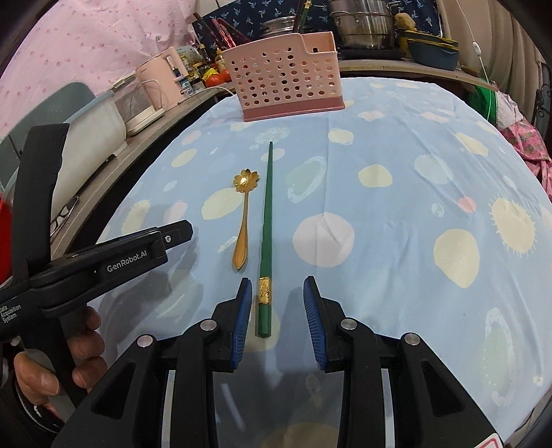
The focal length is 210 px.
The actual distance between the pink electric kettle located at column 161, row 82 and point column 353, row 227 is close to 0.843 m.
The depth of point column 353, row 227 is 0.156 m.
The camera is separated from the pink electric kettle located at column 161, row 82 by 0.564 m.
Of point column 248, row 125 and point column 333, row 359, the camera is closer to point column 333, row 359.
The range from the camera to point column 137, row 136 is 0.509 m.
When point column 373, row 107 and point column 329, row 227 are compared by camera distance, the farther is point column 373, row 107.
Seen from the camera, point column 234, row 323 lies at a depth of 0.081 m.
